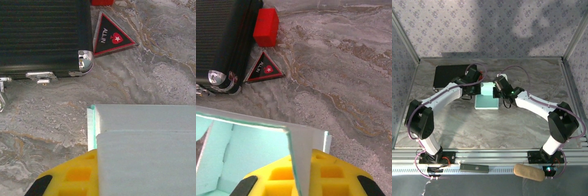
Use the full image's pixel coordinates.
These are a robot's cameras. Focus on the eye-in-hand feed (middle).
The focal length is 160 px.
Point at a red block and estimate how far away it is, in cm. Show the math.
Position in the image: (266, 26)
Edges: (263, 46), (269, 8)
Apparent size = √((269 − 263)² + (46 − 8)²) = 38 px
Real size ≈ 6.7 cm
Depth = focal length × real size ÷ apparent size = 160 × 6.7 ÷ 38 = 28.2 cm
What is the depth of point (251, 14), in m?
0.27
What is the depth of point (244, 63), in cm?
26.3
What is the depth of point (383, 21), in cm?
27.2
